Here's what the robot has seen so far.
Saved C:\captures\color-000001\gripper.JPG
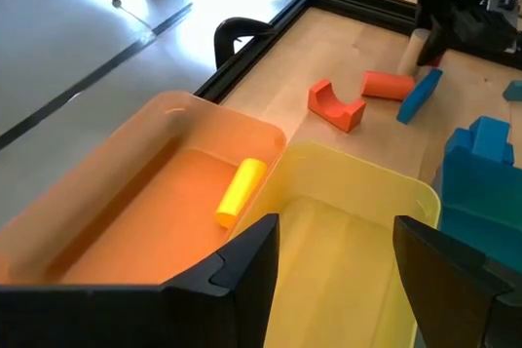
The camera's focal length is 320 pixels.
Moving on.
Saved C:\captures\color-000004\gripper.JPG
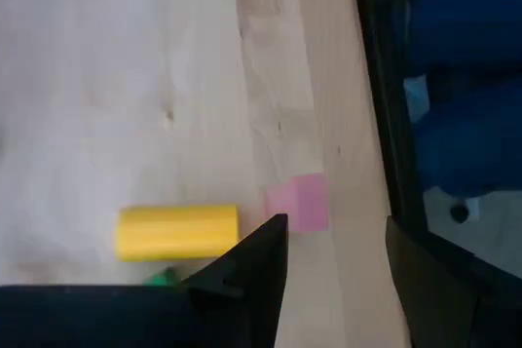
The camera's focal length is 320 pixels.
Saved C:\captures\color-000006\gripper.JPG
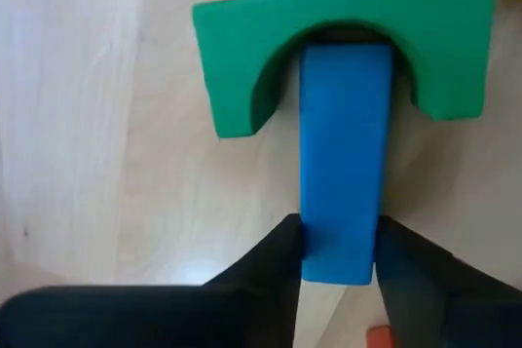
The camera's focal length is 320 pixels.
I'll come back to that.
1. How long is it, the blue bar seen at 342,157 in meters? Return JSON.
{"value_m": 0.071}
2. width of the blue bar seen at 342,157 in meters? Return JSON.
{"value_m": 0.023}
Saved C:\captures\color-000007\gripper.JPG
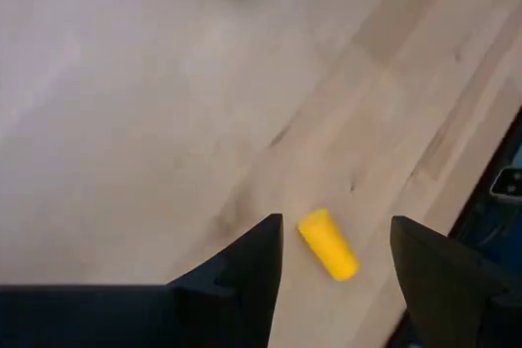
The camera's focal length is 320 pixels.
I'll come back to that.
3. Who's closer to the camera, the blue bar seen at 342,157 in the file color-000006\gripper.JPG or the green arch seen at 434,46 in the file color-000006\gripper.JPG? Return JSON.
{"value": "green arch"}
